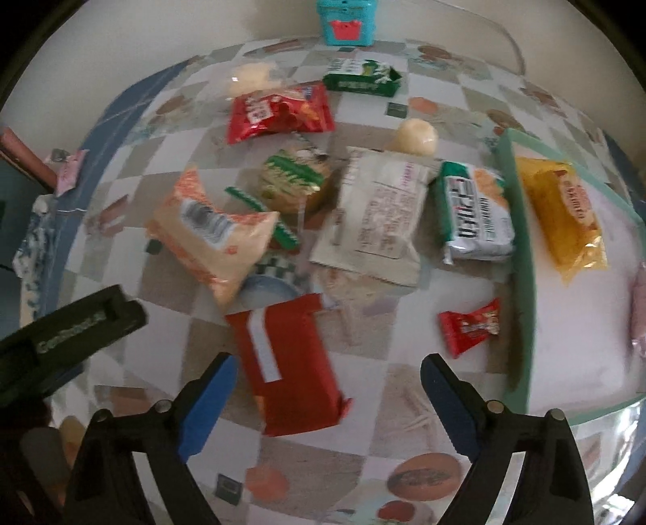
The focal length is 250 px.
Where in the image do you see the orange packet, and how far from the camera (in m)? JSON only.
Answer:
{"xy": [214, 238], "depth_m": 0.123}

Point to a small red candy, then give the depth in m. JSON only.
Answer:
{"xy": [470, 327], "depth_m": 0.124}

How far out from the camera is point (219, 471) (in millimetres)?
124

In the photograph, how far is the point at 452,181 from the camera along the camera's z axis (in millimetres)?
130

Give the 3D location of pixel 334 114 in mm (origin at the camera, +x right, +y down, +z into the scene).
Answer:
(6, -153, 186)

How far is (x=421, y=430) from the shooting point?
0.124m

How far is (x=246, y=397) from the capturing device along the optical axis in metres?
0.137

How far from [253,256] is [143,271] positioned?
11.5 centimetres

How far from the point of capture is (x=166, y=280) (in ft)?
0.528

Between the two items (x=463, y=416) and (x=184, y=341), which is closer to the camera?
(x=463, y=416)

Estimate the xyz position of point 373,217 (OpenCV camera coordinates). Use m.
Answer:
(0.026, -0.038, 0.136)

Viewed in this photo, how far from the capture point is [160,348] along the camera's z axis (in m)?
0.149

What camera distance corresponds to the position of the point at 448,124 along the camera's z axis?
0.574ft

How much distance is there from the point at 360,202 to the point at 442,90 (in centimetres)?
20.6

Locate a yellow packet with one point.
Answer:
(565, 214)

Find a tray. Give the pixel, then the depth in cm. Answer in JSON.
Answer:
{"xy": [521, 258], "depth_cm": 12.7}

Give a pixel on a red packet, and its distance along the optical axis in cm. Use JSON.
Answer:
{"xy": [290, 363], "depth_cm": 11.5}

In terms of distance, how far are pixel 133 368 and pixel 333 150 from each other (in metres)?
0.239

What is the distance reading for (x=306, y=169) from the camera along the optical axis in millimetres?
148

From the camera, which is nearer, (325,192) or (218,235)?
(218,235)

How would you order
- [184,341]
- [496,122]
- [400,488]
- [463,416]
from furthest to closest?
[496,122]
[184,341]
[400,488]
[463,416]

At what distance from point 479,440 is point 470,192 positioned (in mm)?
134
